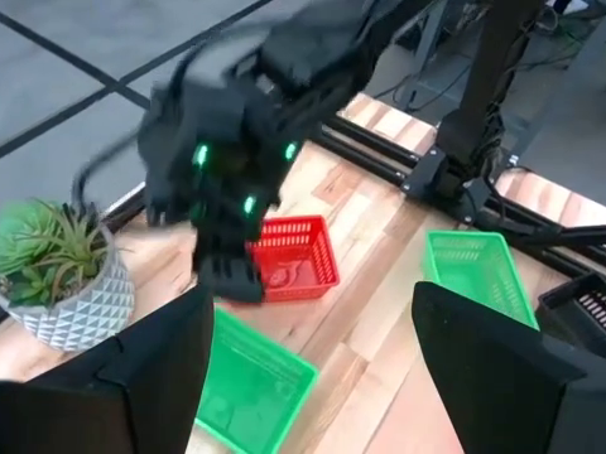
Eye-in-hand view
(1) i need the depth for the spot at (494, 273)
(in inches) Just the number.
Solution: 23.6
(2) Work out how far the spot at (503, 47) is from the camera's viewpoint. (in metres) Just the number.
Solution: 0.456
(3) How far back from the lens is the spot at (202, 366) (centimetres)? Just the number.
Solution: 9.4
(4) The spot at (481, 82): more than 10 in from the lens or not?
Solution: yes
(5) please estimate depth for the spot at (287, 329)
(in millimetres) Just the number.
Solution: 539
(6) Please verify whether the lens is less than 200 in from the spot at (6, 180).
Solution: yes
